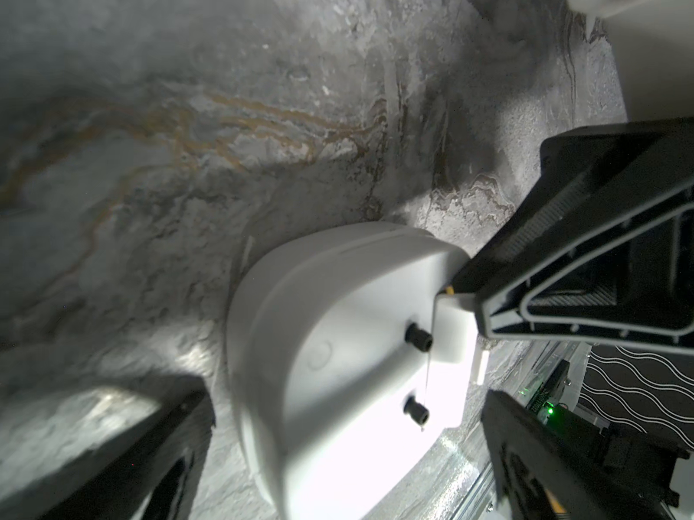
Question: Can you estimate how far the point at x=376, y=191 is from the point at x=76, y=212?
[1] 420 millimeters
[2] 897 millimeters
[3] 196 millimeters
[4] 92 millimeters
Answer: 4

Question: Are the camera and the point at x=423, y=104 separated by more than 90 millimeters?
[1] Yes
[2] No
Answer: 1

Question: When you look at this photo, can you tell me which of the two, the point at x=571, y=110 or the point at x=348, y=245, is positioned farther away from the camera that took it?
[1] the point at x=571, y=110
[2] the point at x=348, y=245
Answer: 1

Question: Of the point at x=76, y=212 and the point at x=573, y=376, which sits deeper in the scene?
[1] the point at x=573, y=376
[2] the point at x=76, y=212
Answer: 1

